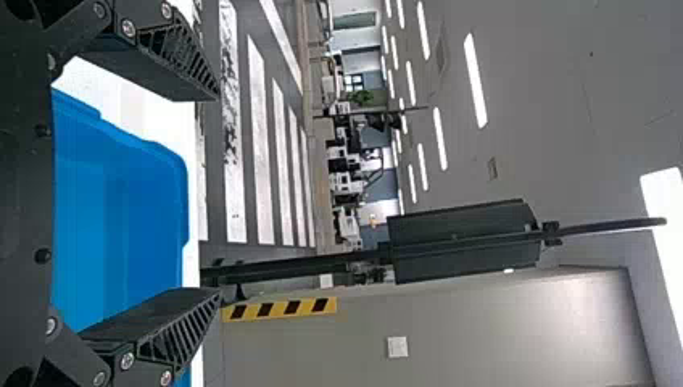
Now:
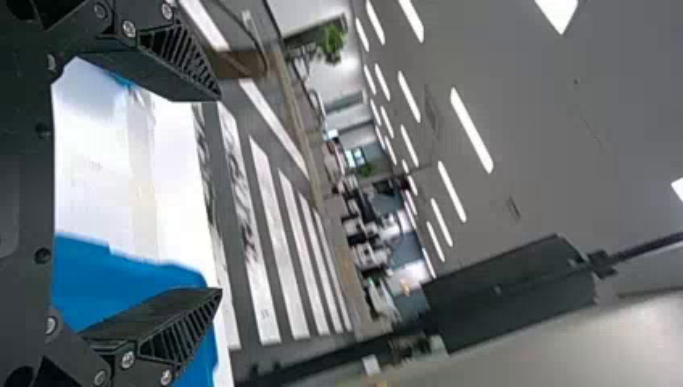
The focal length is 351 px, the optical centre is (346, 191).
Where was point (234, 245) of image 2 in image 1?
[215, 143]
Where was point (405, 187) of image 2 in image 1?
[396, 125]
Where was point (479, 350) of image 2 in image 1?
[424, 286]
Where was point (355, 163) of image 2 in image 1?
[352, 89]
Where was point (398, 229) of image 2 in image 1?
[380, 165]
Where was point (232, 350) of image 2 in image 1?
[200, 241]
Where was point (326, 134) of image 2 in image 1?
[329, 51]
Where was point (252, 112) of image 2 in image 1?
[255, 8]
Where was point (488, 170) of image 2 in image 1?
[481, 125]
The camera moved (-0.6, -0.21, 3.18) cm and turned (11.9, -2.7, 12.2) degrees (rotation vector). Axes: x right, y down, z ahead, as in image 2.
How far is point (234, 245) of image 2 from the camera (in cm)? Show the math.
Same point in image 1: (215, 143)
Lens distortion: small
Corrected for the turn = (215, 143) rotated by (-11.9, 2.7, -12.2) degrees = (234, 242)
Parallax in y = 242 - 245 = -3 px, too small to triangulate
Estimated depth ≈ 262.6 cm
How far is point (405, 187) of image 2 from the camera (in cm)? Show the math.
Same point in image 1: (396, 125)
Lens distortion: small
Corrected for the turn = (396, 125) rotated by (-11.9, 2.7, -12.2) degrees = (405, 187)
Parallax in x = 405 - 405 = 0 px, too small to triangulate
Estimated depth ≈ 780.6 cm
